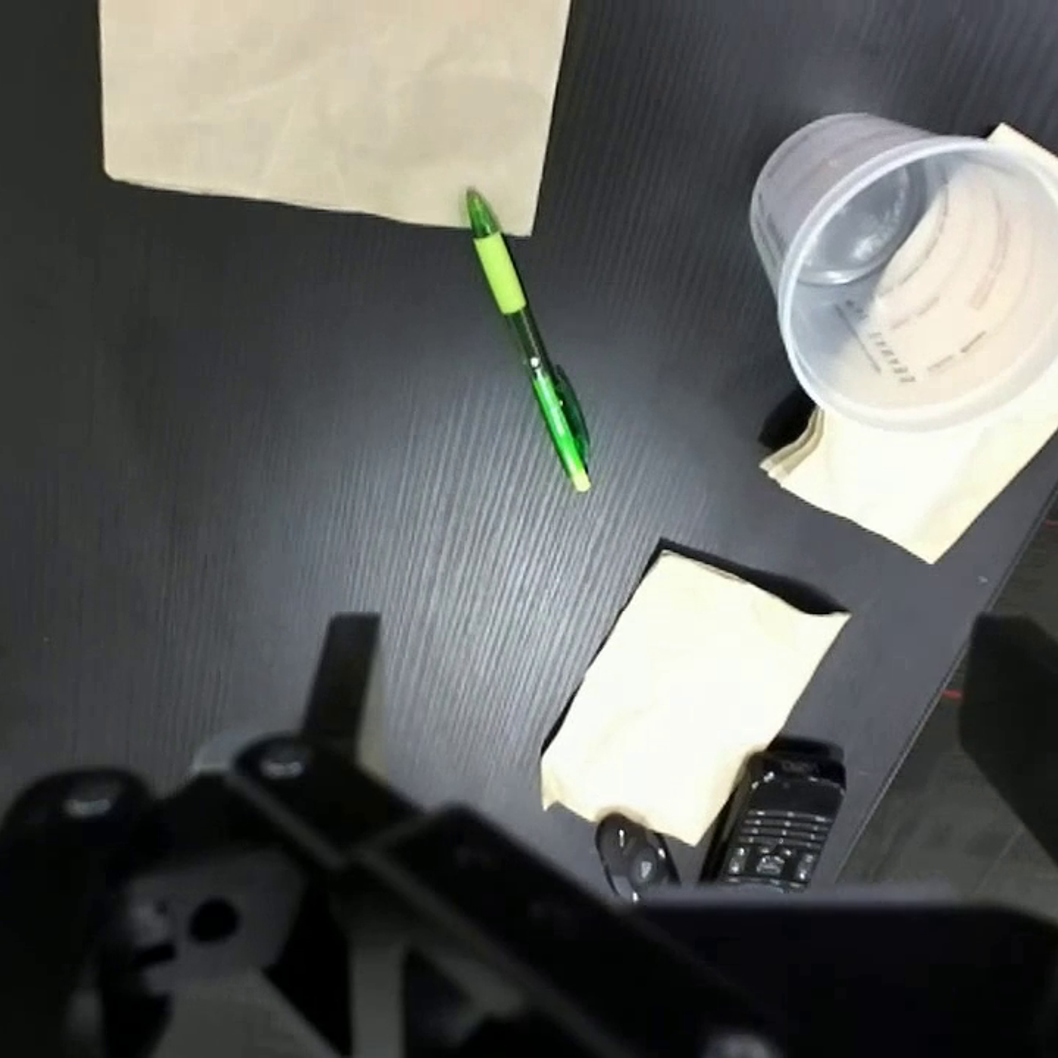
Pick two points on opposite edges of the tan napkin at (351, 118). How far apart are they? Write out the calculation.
True size ≈ 17.0 cm
Edge pixels: (102, 118), (550, 118)
Size in pixels = 550 - 102 = 448 px
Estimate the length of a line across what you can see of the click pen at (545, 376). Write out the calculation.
True size ≈ 14.2 cm
Edge pixels: (469, 188), (590, 485)
Size in pixels = √((590 - 469)² + (485 - 188)²) = 321 px
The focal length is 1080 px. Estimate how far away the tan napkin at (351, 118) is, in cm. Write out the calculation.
Distance = focal length · true size / size in pixels = 1080 · 17.0 / 448 = 41.0 cm
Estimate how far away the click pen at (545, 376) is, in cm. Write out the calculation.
Distance = focal length · true size / size in pixels = 1080 · 14.2 / 321 = 47.8 cm
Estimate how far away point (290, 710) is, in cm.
56.2
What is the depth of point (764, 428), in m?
0.48
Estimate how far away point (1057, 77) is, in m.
0.40
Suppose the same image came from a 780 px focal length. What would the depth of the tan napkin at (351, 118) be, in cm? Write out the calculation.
Distance = focal length · true size / size in pixels = 780 · 17.0 / 448 = 29.6 cm
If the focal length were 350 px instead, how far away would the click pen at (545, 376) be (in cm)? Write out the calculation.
Distance = focal length · true size / size in pixels = 350 · 14.2 / 321 = 15.5 cm
